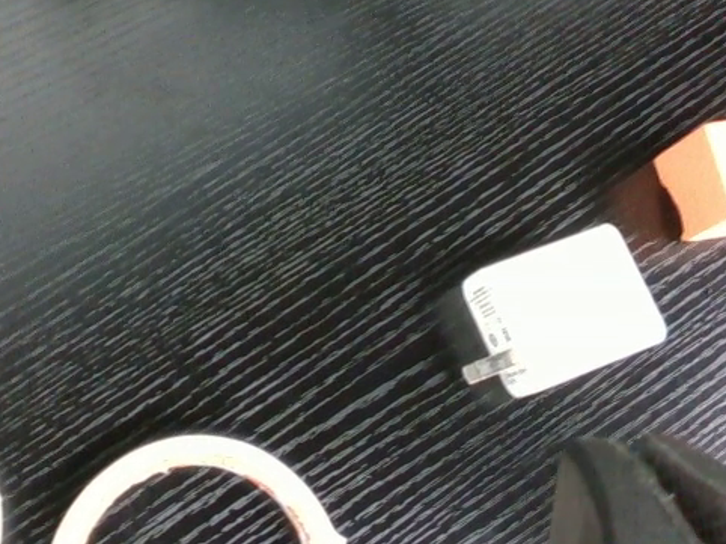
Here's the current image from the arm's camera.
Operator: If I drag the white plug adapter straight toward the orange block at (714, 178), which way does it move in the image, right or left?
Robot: right
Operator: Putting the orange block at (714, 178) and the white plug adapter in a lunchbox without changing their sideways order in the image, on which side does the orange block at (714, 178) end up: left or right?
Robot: right
